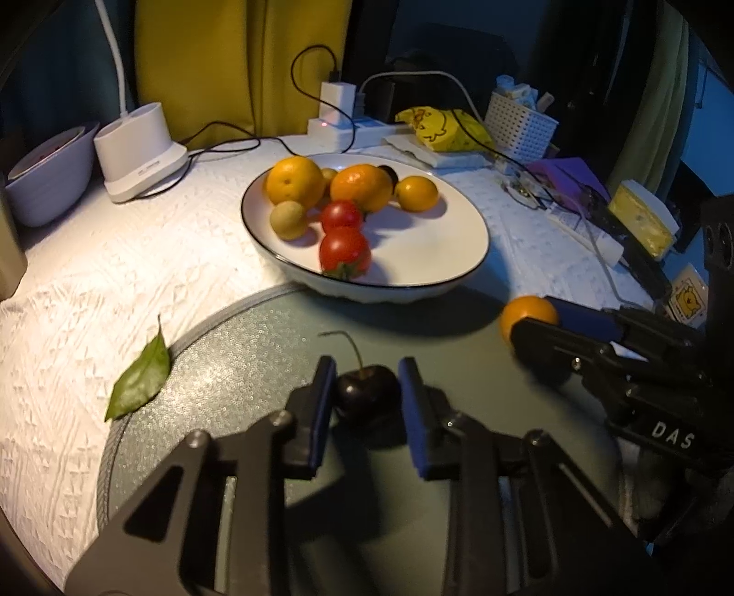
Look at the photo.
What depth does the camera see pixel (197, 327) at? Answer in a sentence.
In camera coordinates, pixel (197, 327) has a depth of 13.4 cm.

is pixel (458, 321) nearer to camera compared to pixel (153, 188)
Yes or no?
yes

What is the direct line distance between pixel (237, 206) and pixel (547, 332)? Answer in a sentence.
The distance from pixel (237, 206) to pixel (547, 332) is 23.7 cm.

